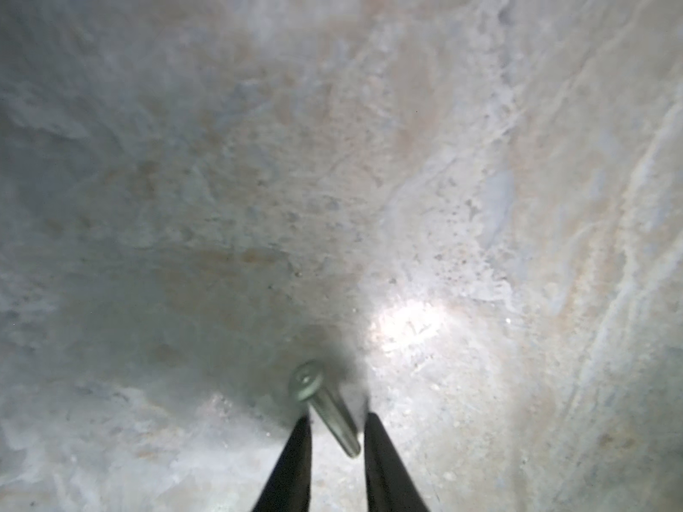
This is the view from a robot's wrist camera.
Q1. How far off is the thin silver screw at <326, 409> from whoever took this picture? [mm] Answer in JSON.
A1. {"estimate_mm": 91}

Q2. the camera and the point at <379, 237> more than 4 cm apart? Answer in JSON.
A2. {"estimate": true}

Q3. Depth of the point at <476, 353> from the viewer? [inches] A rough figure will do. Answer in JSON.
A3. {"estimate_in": 4}

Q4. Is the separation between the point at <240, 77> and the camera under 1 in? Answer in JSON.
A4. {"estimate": false}

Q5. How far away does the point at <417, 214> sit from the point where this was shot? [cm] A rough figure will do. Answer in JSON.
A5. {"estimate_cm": 8}

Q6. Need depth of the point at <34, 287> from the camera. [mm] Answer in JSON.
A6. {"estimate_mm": 71}

